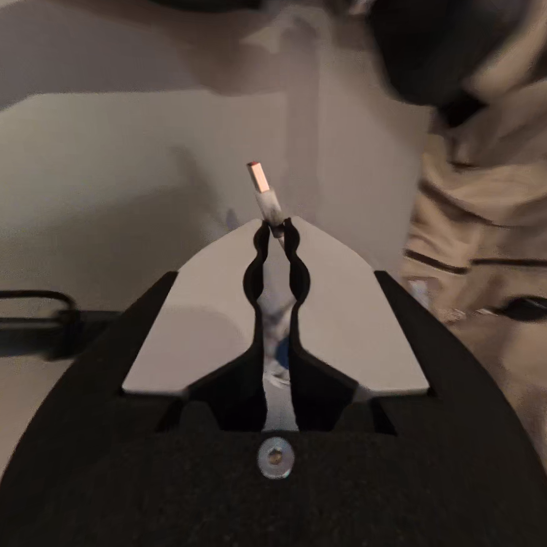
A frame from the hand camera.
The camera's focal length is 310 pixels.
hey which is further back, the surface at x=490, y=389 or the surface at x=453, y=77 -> the surface at x=453, y=77
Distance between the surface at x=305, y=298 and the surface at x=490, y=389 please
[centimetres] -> 4.5 centimetres
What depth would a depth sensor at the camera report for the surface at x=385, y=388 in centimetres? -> 6.5 centimetres
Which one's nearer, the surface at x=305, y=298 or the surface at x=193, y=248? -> the surface at x=305, y=298
